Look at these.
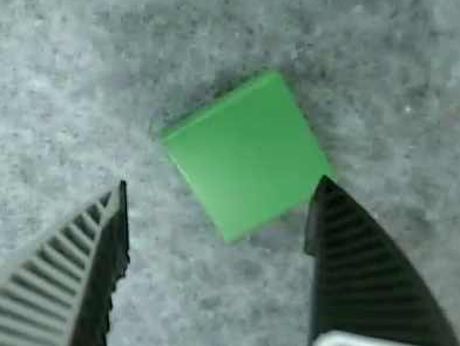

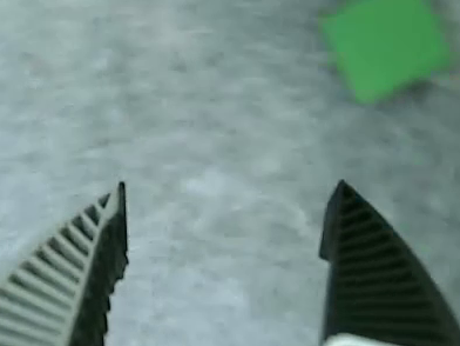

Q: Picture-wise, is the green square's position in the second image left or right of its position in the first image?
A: right
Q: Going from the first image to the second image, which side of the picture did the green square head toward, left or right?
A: right
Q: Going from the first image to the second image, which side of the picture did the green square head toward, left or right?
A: right
